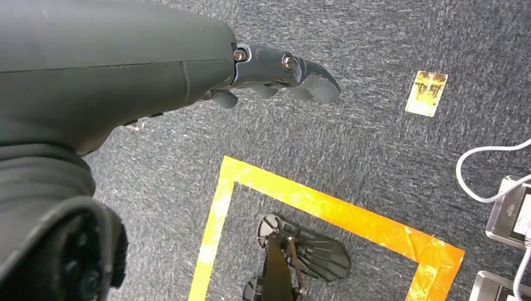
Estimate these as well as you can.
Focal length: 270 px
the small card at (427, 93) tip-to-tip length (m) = 0.082
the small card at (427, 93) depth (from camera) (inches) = 20.0
